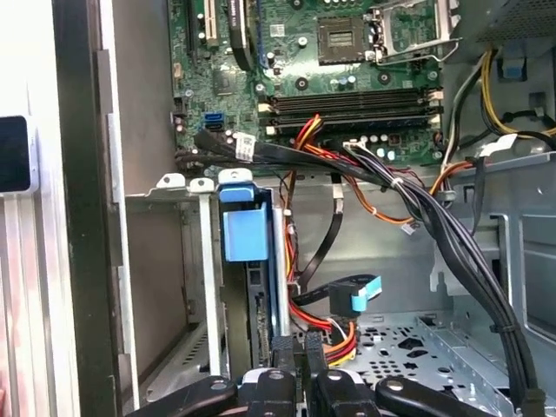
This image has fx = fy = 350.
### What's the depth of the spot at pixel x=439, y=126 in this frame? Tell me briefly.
In camera coordinates, the spot at pixel x=439, y=126 has a depth of 12.2 inches.

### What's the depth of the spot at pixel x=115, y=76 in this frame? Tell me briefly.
In camera coordinates, the spot at pixel x=115, y=76 has a depth of 6.8 inches.

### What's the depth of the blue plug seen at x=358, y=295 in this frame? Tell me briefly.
In camera coordinates, the blue plug seen at x=358, y=295 has a depth of 7.8 inches.

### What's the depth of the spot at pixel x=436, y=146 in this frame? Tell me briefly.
In camera coordinates, the spot at pixel x=436, y=146 has a depth of 12.2 inches.

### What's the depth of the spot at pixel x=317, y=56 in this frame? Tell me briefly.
In camera coordinates, the spot at pixel x=317, y=56 has a depth of 12.4 inches.

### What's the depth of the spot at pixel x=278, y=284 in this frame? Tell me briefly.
In camera coordinates, the spot at pixel x=278, y=284 has a depth of 7.5 inches.

